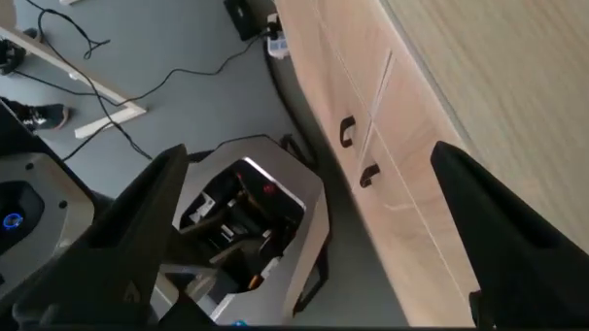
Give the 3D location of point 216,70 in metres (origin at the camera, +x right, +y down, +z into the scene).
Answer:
(-0.301, -0.366, 1.212)

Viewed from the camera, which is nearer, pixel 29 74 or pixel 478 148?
pixel 478 148

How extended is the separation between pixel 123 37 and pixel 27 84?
1.514 feet

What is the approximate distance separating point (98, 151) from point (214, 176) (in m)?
0.581

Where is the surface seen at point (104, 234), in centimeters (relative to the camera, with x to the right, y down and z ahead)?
(-4.8, 1.7, 7.8)

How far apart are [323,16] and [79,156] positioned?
1.260 meters

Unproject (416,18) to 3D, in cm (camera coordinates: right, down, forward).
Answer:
(7.1, -8.5, 18.4)

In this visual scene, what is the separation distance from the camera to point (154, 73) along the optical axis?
4.074ft

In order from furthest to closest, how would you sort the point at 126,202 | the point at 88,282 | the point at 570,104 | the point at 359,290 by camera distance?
1. the point at 359,290
2. the point at 570,104
3. the point at 126,202
4. the point at 88,282

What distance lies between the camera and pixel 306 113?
1152mm

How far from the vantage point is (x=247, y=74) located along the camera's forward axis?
3.925ft

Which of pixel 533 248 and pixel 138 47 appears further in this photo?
pixel 138 47

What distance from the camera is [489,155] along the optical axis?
17.0cm

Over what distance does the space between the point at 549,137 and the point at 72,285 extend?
0.210 m

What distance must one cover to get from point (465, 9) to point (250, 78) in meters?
1.072

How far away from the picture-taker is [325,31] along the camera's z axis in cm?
32.1

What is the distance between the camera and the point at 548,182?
16.4 cm

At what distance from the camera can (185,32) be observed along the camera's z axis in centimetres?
125.5

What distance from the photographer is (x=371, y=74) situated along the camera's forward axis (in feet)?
0.781

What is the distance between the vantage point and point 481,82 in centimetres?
17.5

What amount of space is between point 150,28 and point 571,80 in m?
1.429

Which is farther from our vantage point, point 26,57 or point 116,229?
point 26,57

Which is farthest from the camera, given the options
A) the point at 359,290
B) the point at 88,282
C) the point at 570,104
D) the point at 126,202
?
the point at 359,290
